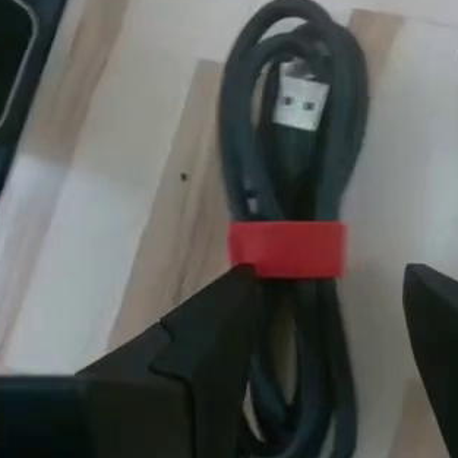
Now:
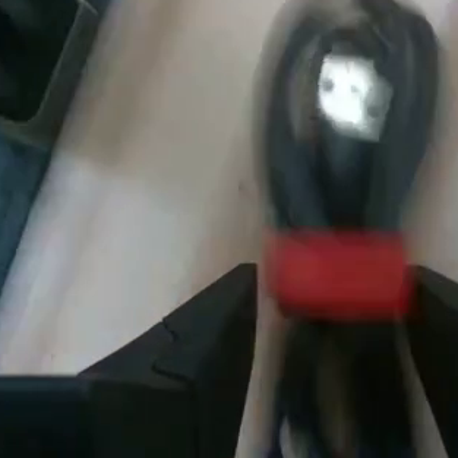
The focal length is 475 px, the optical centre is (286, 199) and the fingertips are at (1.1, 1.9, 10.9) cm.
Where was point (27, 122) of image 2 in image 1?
out of view
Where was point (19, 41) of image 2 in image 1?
out of view
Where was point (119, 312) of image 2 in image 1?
[77, 296]
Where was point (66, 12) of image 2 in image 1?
[22, 27]
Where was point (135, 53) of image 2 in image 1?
[86, 60]
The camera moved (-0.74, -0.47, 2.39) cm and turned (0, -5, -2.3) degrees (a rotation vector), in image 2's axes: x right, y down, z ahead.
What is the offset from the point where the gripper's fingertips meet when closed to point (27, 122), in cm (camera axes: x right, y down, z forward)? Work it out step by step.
In image 1: out of view, so can't triangulate
Depth by eye ≈ 12.8 cm
Right of the camera = (x − centre x) × depth / focal length = (27 − 286) × 12.8 / 475 = -7.0 cm
Down from the camera = (y − centre y) × depth / focal length = (122 − 199) × 12.8 / 475 = -2.1 cm
Offset = (right, down, depth) − fingertips = (-7.0, -2.1, 12.8) − (1.1, 1.9, 10.9) = (-8.1, -4.0, 1.9) cm
Between the fingers? no
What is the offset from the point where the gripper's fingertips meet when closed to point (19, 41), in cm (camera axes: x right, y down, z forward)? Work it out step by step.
In image 1: out of view, so can't triangulate
Depth by eye ≈ 12.1 cm
Right of the camera = (x − centre x) × depth / focal length = (19 − 286) × 12.1 / 475 = -6.8 cm
Down from the camera = (y − centre y) × depth / focal length = (41 − 199) × 12.1 / 475 = -4.0 cm
Offset = (right, down, depth) − fingertips = (-6.8, -4.0, 12.1) − (1.1, 1.9, 10.9) = (-7.9, -5.9, 1.2) cm
Between the fingers? no
